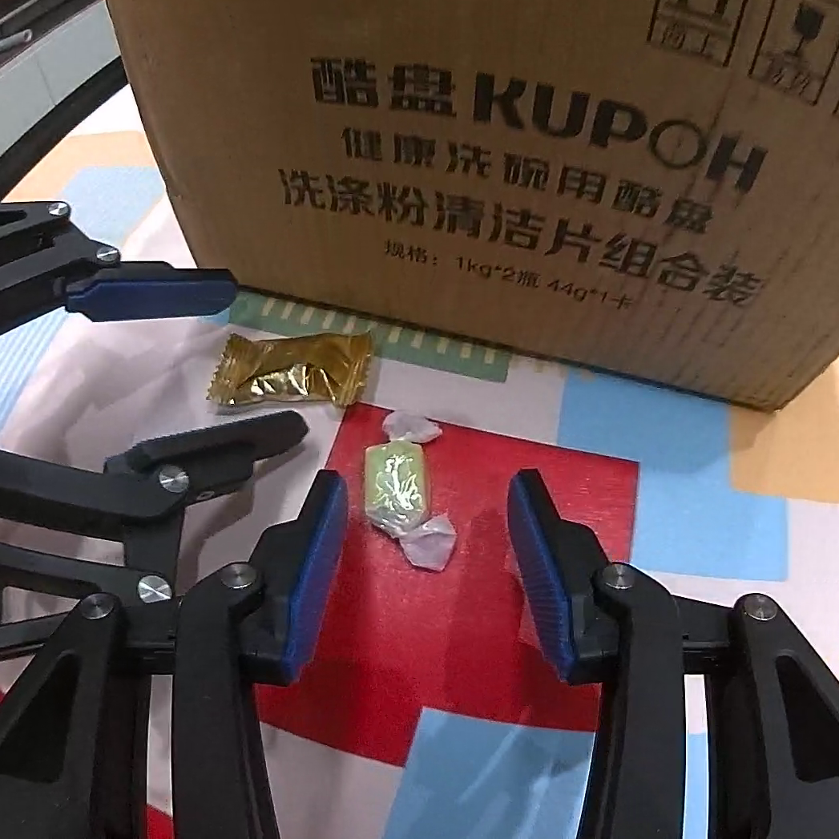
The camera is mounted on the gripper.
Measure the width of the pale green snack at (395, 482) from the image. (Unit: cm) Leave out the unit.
1.7
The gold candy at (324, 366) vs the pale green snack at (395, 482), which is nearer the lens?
pale green snack
